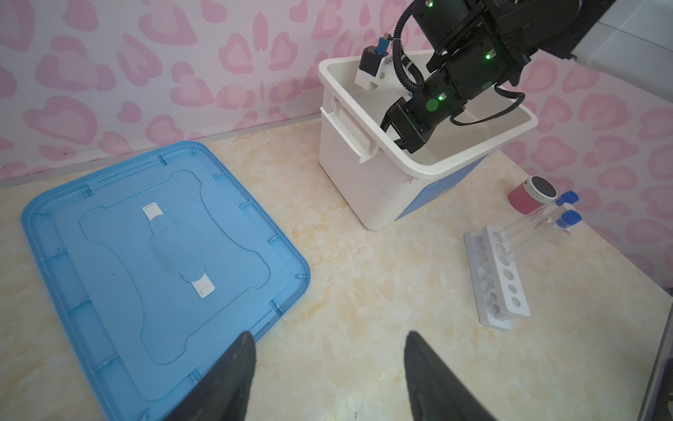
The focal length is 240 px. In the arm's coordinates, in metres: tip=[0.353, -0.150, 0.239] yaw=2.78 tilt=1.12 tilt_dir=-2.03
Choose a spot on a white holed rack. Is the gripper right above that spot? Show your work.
White holed rack: at (498, 290)
Spot straight below the gripper: (286, 382)
Offset right in the image ≈ 0.304 m
Offset up in the image ≈ 0.104 m
Image right, in the arm's axes = (cos(yaw), sin(yaw)) = (cos(2.78), sin(2.78)) = (-0.935, 0.354)
Image up, in the arm's axes = (-sin(yaw), cos(yaw)) = (-0.354, -0.935)
Move = offset right × image right + offset up × image up = 0.304 × (-0.935, 0.354) + 0.104 × (-0.354, -0.935) = (-0.321, 0.010) m
Target = tip + move = (0.353, -0.150) + (-0.321, 0.010) = (0.032, -0.140) m
Length of the move = √((-0.321)² + 0.010²) = 0.321 m
Lined up (within 0.02 m)? 0.321 ≥ 0.02, so no
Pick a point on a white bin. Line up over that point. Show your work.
White bin: at (386, 180)
Spot straight below the gripper: (286, 382)
Offset right in the image ≈ 0.105 m
Offset up in the image ≈ 0.201 m
Image right, in the arm's axes = (cos(yaw), sin(yaw)) = (cos(2.78), sin(2.78)) = (-0.935, 0.354)
Image up, in the arm's axes = (-sin(yaw), cos(yaw)) = (-0.354, -0.935)
Move = offset right × image right + offset up × image up = 0.105 × (-0.935, 0.354) + 0.201 × (-0.354, -0.935) = (-0.169, -0.151) m
Target = tip + move = (0.353, -0.150) + (-0.169, -0.151) = (0.184, -0.301) m
Length of the move = √((-0.169)² + (-0.151)²) = 0.227 m
Lined up before the move (within 0.02 m)? 0.227 ≥ 0.02, so no
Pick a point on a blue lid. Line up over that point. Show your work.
Blue lid: at (169, 264)
Spot straight below the gripper: (286, 382)
Offset right in the image ≈ -0.166 m
Offset up in the image ≈ 0.123 m
Image right, in the arm's axes = (cos(yaw), sin(yaw)) = (cos(2.78), sin(2.78)) = (-0.935, 0.354)
Image up, in the arm's axes = (-sin(yaw), cos(yaw)) = (-0.354, -0.935)
Move = offset right × image right + offset up × image up = -0.166 × (-0.935, 0.354) + 0.123 × (-0.354, -0.935) = (0.112, -0.174) m
Target = tip + move = (0.353, -0.150) + (0.112, -0.174) = (0.465, -0.324) m
Length of the move = √(0.112² + (-0.174)²) = 0.207 m
Lined up before the move (within 0.02 m)? 0.207 ≥ 0.02, so no
